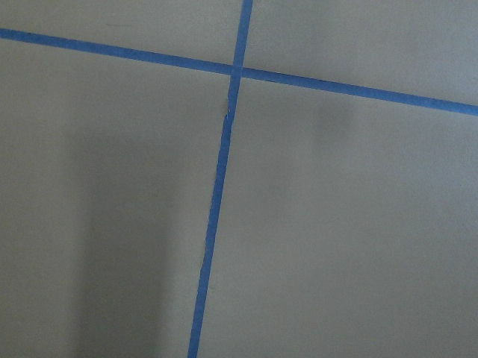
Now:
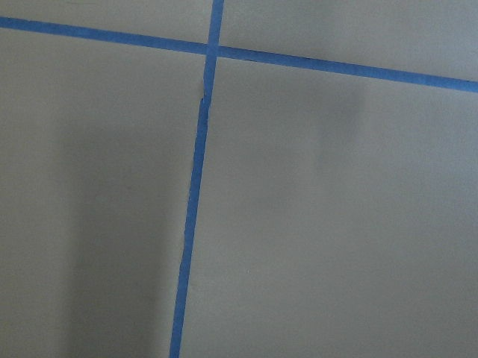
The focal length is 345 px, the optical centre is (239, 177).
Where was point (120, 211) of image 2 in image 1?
[147, 217]
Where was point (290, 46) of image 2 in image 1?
[308, 69]
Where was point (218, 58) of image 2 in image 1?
[242, 78]
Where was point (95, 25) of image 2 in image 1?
[130, 45]
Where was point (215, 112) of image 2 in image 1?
[238, 128]
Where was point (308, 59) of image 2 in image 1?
[324, 81]
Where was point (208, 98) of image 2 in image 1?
[231, 115]
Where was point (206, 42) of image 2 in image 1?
[231, 63]
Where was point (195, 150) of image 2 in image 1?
[218, 162]
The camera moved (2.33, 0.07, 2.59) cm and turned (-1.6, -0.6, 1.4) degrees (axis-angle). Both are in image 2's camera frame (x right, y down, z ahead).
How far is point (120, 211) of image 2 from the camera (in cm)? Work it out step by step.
In image 1: (147, 217)
Lens distortion: small
Corrected for the turn = (147, 217) rotated by (1.6, 0.6, -1.4) degrees = (152, 209)
Disparity in x = 152 − 120 = 32 px
Pixels from centre = 152 − 239 = -87 px
Depth = (focal length × move right − pixels from centre × move ahead) / disparity = (345 × 2.33 − (-87) × 2.59) / 32 = (803.85 − (-225.33)) / 32 = 1029.18 / 32 = 32.2 cm
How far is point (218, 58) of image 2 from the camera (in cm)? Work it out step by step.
In image 1: (242, 78)
Lens distortion: small
Corrected for the turn = (242, 78) rotated by (1.6, 0.6, -1.4) degrees = (243, 67)
Disparity in x = 243 − 218 = 25 px
Pixels from centre = 243 − 239 = 4 px
Depth = (focal length × move right − pixels from centre × move ahead) / disparity = (345 × 2.33 − 4 × 2.59) / 25 = (803.85 − 10.36) / 25 = 793.49 / 25 = 31.7 cm
